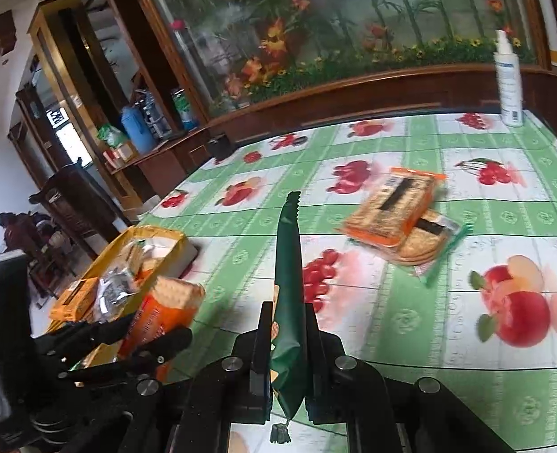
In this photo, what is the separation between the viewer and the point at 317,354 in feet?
0.27

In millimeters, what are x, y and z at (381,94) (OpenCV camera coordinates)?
(441, -577, 1039)

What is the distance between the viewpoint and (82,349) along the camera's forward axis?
16.2 cm

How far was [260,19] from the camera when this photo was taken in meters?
1.03

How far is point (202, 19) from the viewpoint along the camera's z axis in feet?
3.64

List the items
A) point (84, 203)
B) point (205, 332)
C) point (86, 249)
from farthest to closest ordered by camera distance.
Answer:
point (84, 203)
point (86, 249)
point (205, 332)

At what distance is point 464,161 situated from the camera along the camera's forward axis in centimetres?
30.9

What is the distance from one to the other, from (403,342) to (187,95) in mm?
1611

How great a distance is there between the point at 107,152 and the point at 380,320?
2269 mm

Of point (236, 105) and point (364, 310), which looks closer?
point (364, 310)

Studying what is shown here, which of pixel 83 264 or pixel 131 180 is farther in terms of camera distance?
pixel 83 264

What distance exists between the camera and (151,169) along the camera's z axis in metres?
1.69

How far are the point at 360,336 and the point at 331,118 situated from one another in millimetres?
1190

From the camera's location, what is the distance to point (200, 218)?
470 millimetres

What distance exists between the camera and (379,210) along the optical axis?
0.25m

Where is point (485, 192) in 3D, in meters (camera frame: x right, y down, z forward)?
(0.238, -0.042, 0.251)

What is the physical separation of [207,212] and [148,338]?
1.033 ft

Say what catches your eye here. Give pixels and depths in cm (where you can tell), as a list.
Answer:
- dark green snack packet [289,253]
- fruit-print tablecloth [501,378]: 11.6 cm
- yellow box [161,237]: 41.5 cm
- white spray bottle [508,83]
